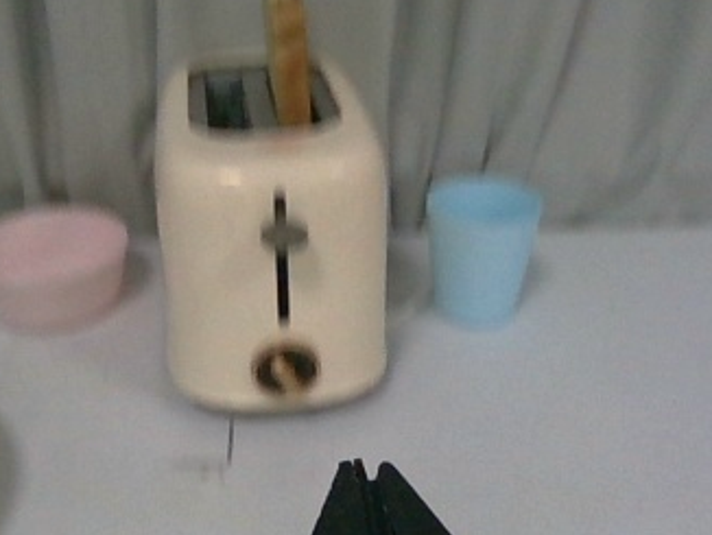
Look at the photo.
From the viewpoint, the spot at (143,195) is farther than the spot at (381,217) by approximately 20 centimeters.
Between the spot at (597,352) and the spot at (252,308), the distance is 24 centimeters.
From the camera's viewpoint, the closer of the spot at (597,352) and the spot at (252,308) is the spot at (252,308).
